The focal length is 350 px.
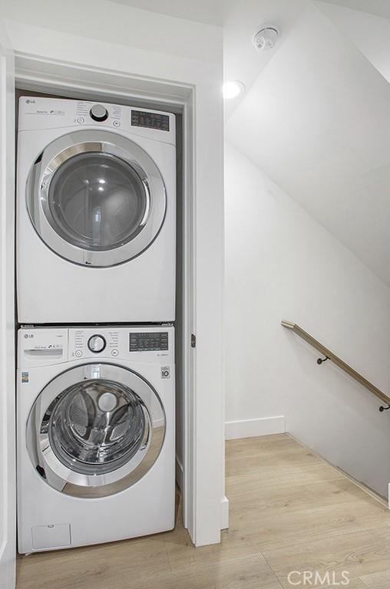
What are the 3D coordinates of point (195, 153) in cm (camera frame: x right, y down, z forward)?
(0, -61, 151)

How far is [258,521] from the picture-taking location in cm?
164

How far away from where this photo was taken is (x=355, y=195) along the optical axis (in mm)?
2211

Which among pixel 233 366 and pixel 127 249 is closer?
pixel 127 249

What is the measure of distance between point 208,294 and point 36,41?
46.3 inches

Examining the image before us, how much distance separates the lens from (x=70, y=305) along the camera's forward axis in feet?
4.79

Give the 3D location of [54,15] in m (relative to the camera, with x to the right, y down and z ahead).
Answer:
(-0.55, -1.09, 1.38)

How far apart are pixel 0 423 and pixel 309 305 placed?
2.20 metres

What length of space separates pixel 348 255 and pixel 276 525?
1982mm

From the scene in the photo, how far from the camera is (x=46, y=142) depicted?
142 centimetres

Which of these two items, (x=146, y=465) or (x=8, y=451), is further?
(x=146, y=465)

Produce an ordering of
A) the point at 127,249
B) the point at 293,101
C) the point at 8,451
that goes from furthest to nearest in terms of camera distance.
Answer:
1. the point at 293,101
2. the point at 127,249
3. the point at 8,451

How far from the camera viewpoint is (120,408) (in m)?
1.54

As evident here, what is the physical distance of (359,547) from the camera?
4.81 ft

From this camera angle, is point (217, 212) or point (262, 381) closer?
point (217, 212)

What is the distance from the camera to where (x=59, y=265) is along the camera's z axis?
4.72 ft

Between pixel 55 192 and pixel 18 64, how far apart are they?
505mm

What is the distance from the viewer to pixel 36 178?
4.62ft

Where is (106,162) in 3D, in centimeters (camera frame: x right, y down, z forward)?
(-38, -56, 150)

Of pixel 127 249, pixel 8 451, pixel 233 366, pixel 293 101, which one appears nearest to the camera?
pixel 8 451

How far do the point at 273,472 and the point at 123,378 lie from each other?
1213 millimetres

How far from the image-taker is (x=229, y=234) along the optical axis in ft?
8.33

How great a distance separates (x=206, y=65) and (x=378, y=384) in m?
2.63
